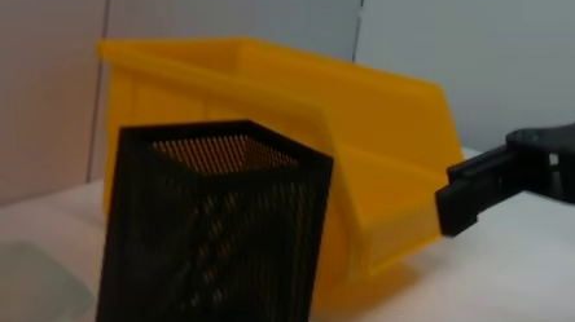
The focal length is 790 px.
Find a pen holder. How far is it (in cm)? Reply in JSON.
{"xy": [207, 236], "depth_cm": 31.9}
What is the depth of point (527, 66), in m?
0.925
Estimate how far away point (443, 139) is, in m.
0.527
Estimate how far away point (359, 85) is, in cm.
55.7
